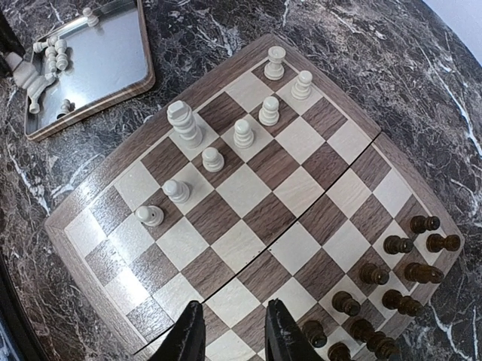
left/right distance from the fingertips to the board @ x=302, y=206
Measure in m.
0.050 to the right
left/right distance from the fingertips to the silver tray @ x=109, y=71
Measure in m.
0.141 to the left
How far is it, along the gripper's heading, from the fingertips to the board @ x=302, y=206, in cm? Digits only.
10.0
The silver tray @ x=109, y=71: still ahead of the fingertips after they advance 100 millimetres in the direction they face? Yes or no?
yes
